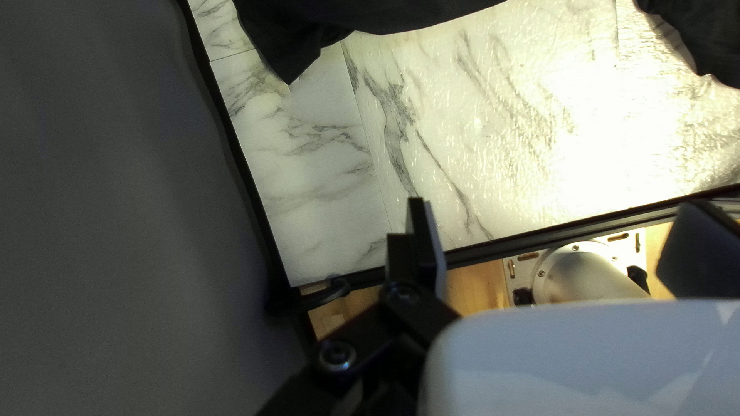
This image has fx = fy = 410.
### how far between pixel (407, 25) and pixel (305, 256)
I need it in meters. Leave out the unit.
0.314

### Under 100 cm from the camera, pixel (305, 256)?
Yes.

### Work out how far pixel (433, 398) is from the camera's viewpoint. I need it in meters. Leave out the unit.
0.073

